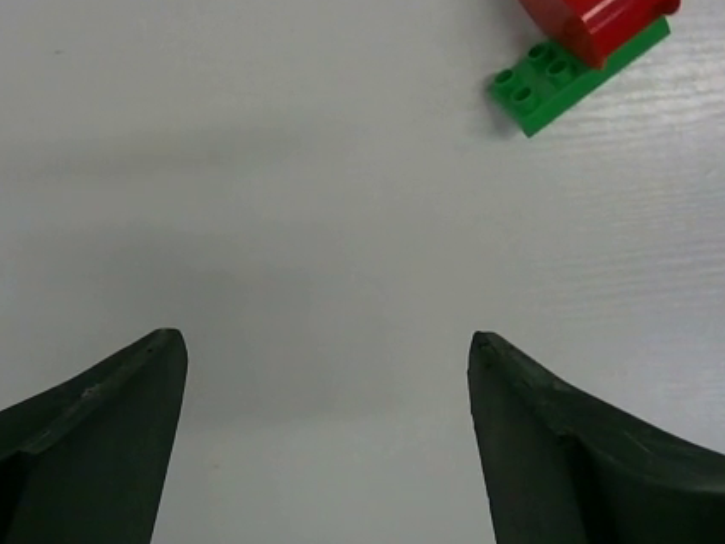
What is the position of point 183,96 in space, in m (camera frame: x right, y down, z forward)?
(-0.079, -0.078, 0.292)

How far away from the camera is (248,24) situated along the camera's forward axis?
28.3cm

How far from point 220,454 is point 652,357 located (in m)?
0.204

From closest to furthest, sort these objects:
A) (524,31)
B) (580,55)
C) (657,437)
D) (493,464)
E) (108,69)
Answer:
(657,437), (493,464), (580,55), (524,31), (108,69)

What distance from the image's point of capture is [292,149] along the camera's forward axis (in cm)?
29.1

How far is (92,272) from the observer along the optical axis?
31.2 centimetres

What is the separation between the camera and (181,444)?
0.324 metres

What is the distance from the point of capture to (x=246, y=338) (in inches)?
12.21

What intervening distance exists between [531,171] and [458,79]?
0.049 meters

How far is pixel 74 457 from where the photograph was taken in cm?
9.1

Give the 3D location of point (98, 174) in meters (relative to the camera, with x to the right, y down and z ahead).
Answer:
(-0.122, -0.045, 0.303)

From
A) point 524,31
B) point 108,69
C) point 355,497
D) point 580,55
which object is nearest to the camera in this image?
point 580,55

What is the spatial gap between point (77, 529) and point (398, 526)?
249mm

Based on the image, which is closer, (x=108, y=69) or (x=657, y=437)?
(x=657, y=437)

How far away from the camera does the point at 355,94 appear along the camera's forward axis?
284 mm

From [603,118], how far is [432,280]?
9.8cm

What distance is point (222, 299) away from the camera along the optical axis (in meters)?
0.308

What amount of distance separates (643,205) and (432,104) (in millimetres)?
98

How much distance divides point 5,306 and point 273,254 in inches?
5.43

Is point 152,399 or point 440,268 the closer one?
point 152,399

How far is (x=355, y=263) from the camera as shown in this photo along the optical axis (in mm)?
298

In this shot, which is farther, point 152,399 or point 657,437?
point 152,399

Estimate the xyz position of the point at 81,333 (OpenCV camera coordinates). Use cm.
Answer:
(-13.6, 3.0, 31.9)
